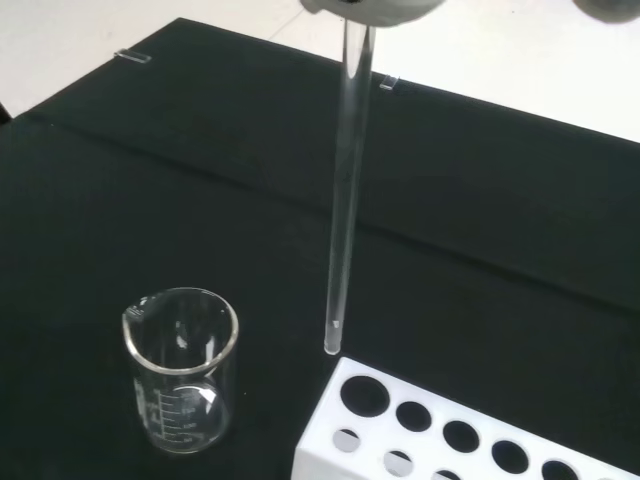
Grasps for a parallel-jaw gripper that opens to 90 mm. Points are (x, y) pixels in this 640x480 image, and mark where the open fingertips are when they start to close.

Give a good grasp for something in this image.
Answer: [[108, 363], [252, 347]]

